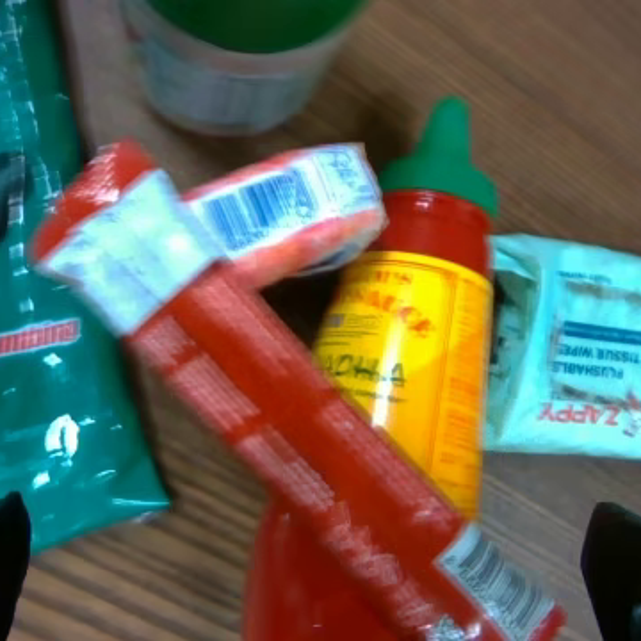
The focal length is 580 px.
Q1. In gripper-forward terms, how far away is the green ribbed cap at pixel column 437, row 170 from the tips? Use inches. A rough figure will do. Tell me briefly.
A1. Roughly 4 in.

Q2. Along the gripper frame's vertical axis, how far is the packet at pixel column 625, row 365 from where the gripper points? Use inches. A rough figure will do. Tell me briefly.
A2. Move the gripper 1 in down.

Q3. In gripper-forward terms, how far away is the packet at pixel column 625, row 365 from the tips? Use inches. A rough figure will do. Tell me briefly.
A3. Roughly 4 in.

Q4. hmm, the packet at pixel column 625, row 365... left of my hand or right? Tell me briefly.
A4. Looks like right.

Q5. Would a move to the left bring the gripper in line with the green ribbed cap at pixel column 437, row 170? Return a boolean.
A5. false

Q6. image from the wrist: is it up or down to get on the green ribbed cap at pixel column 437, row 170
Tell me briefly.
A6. I'd say up.

